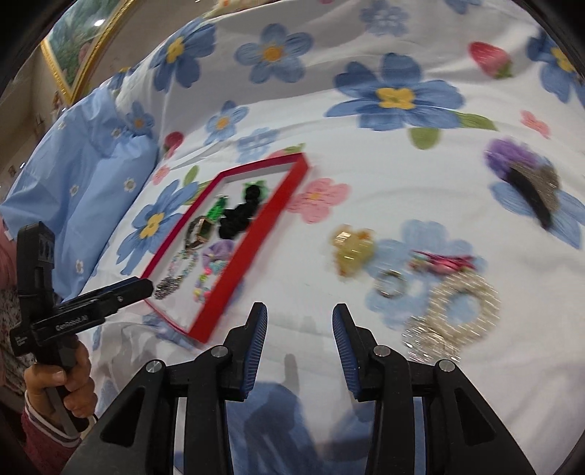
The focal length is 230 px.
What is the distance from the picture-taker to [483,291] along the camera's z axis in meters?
0.128

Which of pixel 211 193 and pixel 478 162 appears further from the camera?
pixel 211 193

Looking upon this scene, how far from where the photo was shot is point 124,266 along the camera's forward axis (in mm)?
401

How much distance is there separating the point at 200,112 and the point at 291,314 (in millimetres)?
625

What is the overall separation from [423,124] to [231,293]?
37.9cm

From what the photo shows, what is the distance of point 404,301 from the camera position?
0.163 m

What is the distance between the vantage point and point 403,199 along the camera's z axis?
219 mm

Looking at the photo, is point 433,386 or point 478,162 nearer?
point 433,386

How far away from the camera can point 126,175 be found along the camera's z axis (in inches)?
21.89

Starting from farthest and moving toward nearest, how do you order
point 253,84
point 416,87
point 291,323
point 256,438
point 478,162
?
point 253,84, point 416,87, point 478,162, point 291,323, point 256,438

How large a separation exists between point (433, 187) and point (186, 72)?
64.8cm

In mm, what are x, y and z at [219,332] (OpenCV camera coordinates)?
(-78, 82, 207)

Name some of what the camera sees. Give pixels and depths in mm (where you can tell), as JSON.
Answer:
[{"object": "pink clip", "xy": [444, 261], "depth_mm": 154}, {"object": "blue pillow", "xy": [80, 175]}, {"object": "pearl bracelet", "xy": [457, 311]}, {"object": "purple hair clip", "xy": [507, 156]}, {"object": "ring", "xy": [389, 287]}, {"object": "tray", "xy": [252, 252], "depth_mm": 249}]

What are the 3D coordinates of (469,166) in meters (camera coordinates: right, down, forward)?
(0.219, -0.108, 0.209)

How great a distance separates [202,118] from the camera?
536mm

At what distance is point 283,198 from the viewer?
285 millimetres

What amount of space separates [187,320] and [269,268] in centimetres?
12.2

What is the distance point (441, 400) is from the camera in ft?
0.166
